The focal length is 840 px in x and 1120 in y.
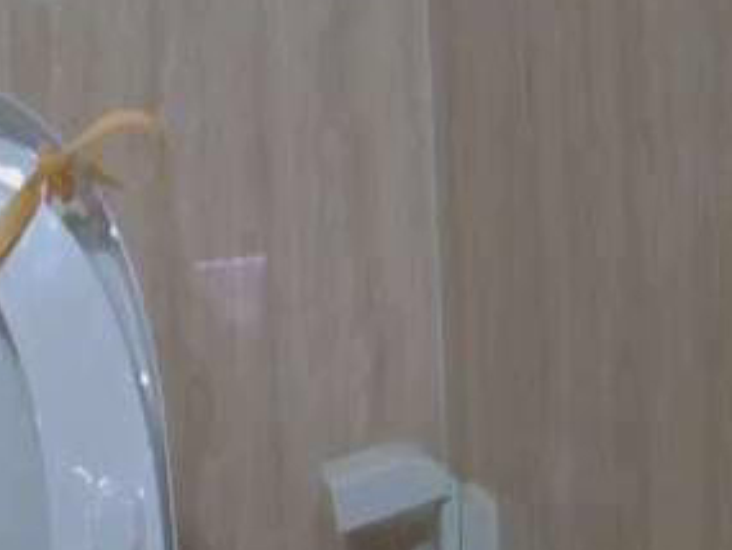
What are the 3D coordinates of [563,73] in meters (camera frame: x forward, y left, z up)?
(0.700, -0.145, 0.114)

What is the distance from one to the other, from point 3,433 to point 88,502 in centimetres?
10.8

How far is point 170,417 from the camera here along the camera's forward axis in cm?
93.5

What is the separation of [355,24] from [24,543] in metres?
0.60

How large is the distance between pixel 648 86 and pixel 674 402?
0.497 ft

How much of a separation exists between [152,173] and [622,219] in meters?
0.53

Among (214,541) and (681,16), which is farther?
(214,541)

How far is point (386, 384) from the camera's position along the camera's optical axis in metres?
1.00

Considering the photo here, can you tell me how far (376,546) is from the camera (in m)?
0.97

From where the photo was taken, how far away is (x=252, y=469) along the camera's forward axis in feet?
3.14

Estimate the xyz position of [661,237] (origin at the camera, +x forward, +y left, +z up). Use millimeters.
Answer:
(572, -178, 15)

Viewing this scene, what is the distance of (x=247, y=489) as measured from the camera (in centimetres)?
95.5

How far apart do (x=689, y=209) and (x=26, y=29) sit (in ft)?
2.30

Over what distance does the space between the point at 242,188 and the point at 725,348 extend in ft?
1.90

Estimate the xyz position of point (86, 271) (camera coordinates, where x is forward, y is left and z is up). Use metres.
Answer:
(0.612, 0.213, 0.004)

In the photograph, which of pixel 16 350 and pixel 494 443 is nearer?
pixel 16 350

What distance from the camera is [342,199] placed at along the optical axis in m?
1.00

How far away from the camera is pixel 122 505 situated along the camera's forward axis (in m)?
0.56

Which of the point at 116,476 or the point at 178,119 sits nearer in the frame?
the point at 116,476

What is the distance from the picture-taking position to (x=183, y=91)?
955mm

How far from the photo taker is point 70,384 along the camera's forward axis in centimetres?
58.4
